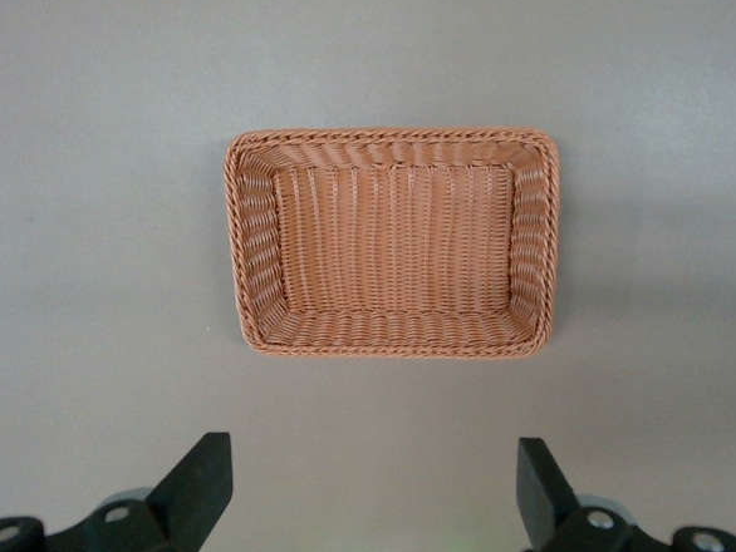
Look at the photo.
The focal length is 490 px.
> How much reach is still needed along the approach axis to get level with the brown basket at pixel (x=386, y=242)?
41.9 centimeters
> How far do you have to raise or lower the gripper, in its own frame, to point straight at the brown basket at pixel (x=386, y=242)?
up: 7.0 centimeters
